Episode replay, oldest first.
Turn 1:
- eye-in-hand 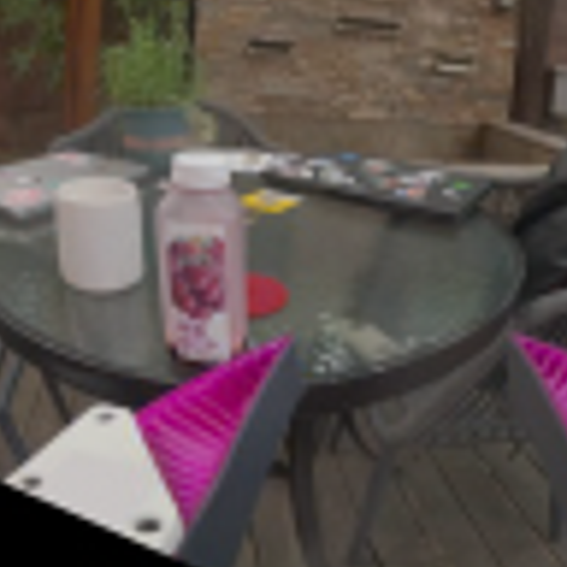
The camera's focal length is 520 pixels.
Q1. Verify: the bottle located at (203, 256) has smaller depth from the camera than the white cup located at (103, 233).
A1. Yes

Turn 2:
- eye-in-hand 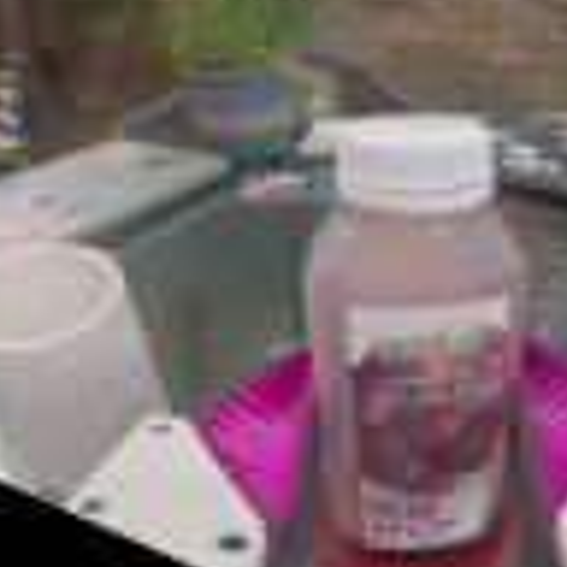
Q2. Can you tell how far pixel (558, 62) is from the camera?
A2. Approx. 2.78 m

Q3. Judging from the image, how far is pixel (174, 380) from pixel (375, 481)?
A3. Approx. 0.17 m

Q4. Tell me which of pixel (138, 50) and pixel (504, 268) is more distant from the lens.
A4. Pixel (138, 50)

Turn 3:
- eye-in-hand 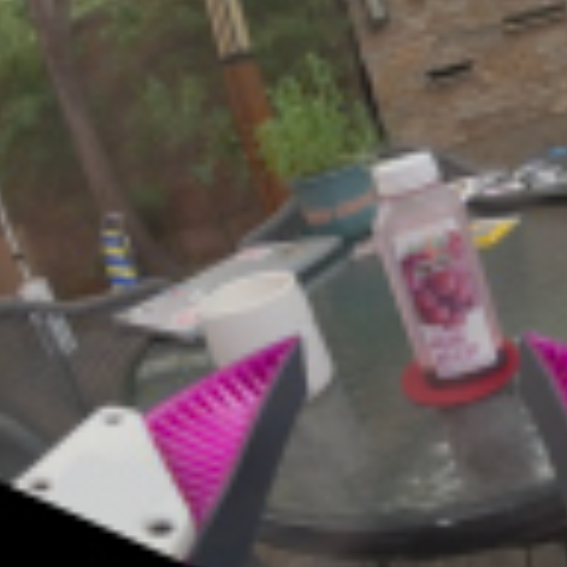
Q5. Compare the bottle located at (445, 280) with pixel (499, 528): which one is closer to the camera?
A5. Pixel (499, 528)

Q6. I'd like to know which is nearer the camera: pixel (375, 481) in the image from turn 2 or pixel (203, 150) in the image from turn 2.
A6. Pixel (375, 481) in the image from turn 2

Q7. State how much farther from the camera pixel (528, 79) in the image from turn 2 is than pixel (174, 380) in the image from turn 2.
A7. Approx. 2.58 m

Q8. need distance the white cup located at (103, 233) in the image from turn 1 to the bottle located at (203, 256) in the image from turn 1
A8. Approx. 0.16 m

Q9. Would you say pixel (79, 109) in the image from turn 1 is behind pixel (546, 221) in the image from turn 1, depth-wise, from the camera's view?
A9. Yes

